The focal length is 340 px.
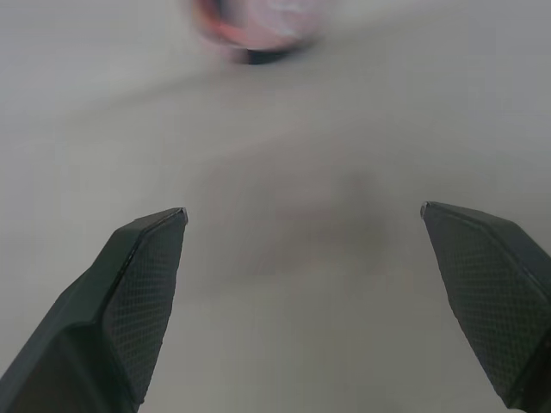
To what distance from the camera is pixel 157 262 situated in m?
0.078

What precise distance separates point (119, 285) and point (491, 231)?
2.93 inches

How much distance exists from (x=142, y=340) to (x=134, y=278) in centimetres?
1.4

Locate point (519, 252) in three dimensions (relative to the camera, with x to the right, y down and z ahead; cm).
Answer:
(4.7, 0.9, 6.4)

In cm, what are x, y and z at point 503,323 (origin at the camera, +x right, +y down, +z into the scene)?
(4.5, 2.3, 6.6)

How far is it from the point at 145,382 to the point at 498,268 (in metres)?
0.076

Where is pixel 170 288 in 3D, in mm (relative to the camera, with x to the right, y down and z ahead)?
(-27, 21, 87)

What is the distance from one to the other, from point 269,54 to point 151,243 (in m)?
0.119

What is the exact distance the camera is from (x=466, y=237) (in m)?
0.078

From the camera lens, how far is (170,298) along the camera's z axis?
0.087 m

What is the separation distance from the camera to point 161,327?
0.079 m

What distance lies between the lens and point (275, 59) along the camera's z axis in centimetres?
15.8

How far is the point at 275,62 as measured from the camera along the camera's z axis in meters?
0.158

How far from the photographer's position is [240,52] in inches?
6.20

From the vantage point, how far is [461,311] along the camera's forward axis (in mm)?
81

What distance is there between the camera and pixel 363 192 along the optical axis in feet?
0.424
